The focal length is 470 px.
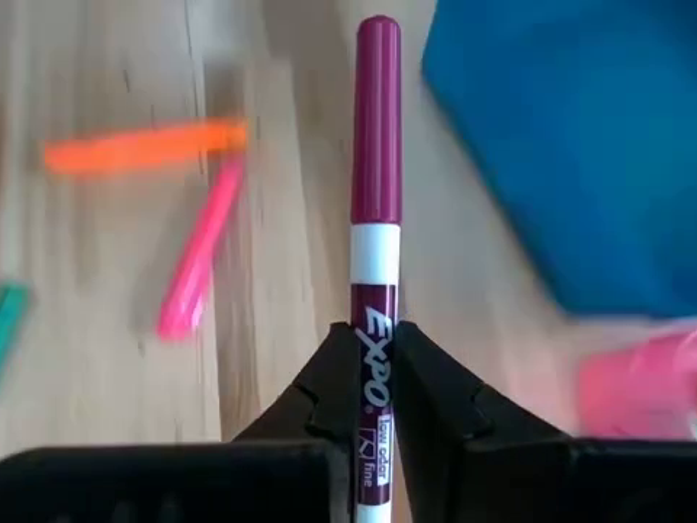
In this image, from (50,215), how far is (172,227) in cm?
5.2

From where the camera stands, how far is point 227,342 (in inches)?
7.94

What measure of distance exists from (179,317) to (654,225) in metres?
0.254

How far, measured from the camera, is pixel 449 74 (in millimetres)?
240

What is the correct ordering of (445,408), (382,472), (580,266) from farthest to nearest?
1. (580,266)
2. (382,472)
3. (445,408)

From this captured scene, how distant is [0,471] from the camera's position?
0.035 meters

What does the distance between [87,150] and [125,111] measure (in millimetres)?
30

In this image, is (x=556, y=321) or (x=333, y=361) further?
(x=556, y=321)

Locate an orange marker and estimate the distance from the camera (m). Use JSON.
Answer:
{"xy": [143, 146], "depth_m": 0.207}

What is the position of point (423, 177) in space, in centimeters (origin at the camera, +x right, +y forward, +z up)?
(3.8, 24.3, 4.3)

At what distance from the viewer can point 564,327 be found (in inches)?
9.37

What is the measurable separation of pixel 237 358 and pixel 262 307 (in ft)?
0.080

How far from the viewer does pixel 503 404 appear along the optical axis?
0.224 ft

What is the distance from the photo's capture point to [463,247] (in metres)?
0.238

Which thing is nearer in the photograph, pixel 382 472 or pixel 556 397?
pixel 382 472

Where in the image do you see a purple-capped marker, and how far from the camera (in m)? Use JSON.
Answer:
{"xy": [378, 161], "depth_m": 0.101}

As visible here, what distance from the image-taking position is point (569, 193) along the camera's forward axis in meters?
0.206

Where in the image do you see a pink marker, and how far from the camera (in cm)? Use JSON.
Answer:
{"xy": [196, 262], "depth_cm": 19.9}

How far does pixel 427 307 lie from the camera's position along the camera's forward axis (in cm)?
22.5

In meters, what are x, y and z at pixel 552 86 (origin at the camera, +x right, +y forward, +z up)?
(0.118, 0.275, 0.102)
